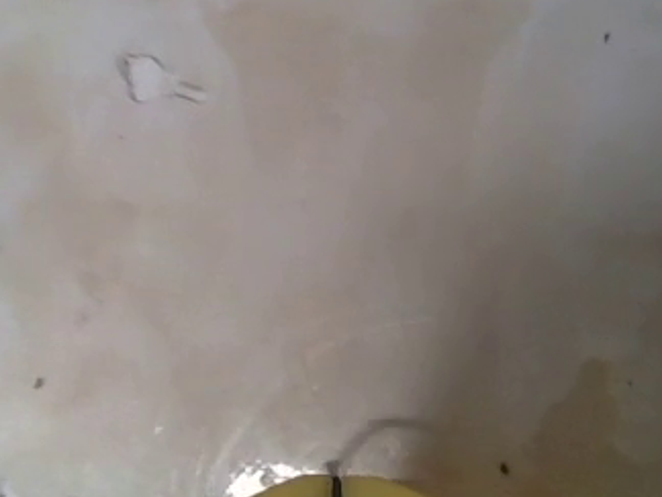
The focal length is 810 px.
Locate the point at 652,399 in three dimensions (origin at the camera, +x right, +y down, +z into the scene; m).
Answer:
(0.036, 0.017, 0.090)

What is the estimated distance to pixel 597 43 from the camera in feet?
0.292

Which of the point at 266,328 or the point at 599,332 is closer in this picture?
the point at 599,332

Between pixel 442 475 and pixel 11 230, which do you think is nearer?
pixel 442 475

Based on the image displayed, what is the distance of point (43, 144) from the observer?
0.130 meters

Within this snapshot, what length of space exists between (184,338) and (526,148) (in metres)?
0.057

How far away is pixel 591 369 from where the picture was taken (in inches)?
3.65

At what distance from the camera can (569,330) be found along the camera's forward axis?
0.094 meters

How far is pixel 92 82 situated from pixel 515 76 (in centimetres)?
6.6

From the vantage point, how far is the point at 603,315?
9.2cm

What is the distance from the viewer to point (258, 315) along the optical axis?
0.372 ft

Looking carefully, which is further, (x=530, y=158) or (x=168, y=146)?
(x=168, y=146)

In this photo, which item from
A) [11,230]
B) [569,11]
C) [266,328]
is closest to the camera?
[569,11]

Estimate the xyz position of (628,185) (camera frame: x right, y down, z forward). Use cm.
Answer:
(3.3, -0.7, 8.9)

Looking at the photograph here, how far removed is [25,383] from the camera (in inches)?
5.37

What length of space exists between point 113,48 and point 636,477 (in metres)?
0.093

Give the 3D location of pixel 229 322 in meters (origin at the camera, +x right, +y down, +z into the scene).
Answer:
(-0.014, 0.010, 0.116)

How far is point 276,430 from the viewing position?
4.47 inches

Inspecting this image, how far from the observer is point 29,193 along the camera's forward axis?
132 millimetres

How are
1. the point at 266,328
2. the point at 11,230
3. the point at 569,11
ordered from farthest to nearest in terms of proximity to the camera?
the point at 11,230 > the point at 266,328 > the point at 569,11

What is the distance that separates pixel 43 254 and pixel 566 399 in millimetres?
85

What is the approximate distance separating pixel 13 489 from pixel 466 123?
101 mm
